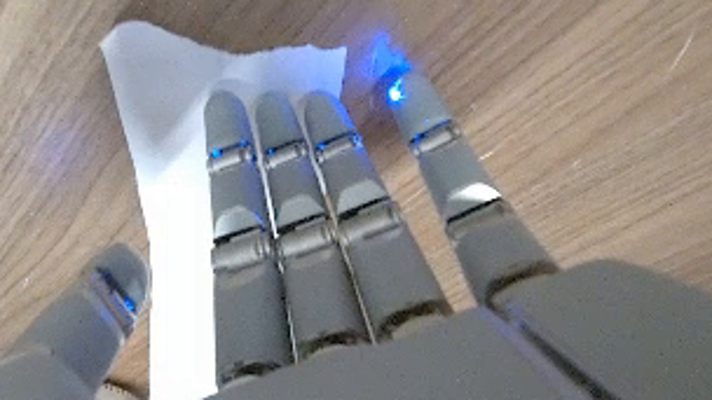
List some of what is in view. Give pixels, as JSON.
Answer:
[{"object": "paper", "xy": [183, 129]}]

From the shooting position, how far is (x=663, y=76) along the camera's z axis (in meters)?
0.208

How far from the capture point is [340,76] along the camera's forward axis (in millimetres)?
183

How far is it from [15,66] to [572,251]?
0.818 feet

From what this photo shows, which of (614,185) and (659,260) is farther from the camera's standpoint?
(659,260)

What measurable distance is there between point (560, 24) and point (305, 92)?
8.1 centimetres

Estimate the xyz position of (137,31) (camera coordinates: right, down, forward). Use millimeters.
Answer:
(-71, -50, 158)

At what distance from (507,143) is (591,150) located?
33mm

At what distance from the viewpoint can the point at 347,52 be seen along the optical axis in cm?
18.0

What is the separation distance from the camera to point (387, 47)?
18.1 cm

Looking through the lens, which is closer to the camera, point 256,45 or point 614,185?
point 256,45

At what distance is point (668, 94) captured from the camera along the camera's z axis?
21.4 cm

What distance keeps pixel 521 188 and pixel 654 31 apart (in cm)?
6.7

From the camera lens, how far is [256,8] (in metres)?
0.163

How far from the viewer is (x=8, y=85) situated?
164 mm

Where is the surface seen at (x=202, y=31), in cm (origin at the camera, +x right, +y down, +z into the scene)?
(-5.0, -5.1, 16.4)

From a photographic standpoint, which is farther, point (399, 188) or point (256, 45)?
point (399, 188)

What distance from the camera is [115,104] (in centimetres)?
17.5
